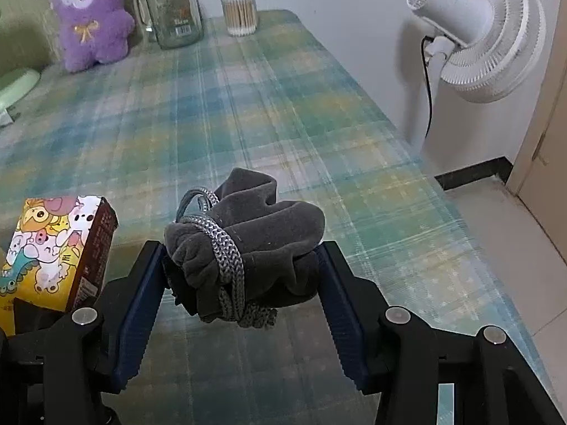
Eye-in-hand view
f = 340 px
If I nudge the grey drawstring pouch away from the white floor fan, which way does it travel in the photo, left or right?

left

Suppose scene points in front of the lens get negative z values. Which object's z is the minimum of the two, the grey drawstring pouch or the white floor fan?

the white floor fan

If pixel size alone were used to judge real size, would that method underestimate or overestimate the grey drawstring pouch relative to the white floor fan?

overestimate

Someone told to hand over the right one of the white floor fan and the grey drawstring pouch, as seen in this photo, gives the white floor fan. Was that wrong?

no

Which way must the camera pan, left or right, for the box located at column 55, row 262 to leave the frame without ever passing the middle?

right

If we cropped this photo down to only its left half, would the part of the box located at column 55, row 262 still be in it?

yes

